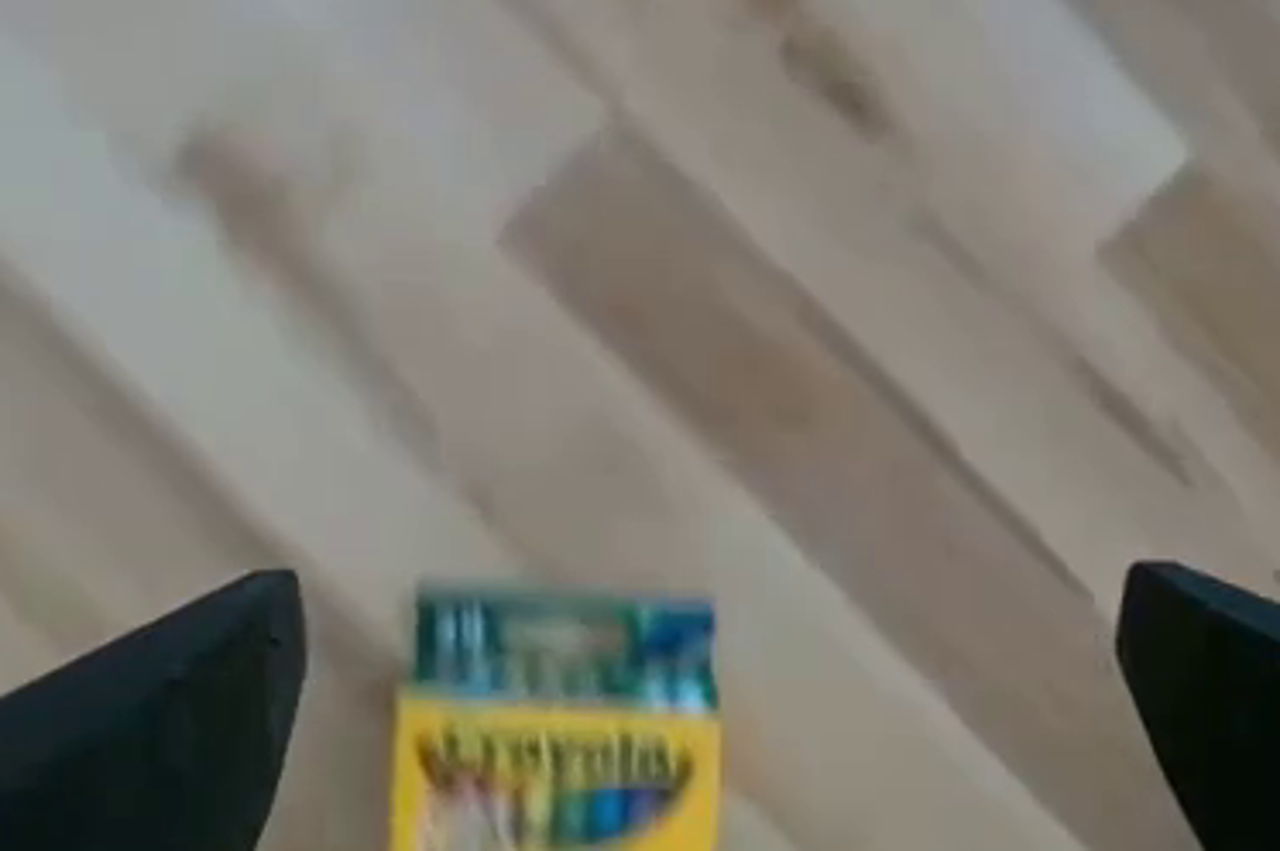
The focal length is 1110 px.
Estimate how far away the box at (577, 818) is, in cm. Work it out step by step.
Physical size ≈ 7.2 cm
Edge pixels: (391, 809), (717, 825)
Size in pixels = √((717 - 391)² + (825 - 809)²) = 326 px
Distance = focal length · physical size / size in pixels = 1110 · 7.2 / 326 = 24.5 cm
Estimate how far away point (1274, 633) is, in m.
0.087
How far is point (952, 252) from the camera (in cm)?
26.8
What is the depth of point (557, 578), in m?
0.275
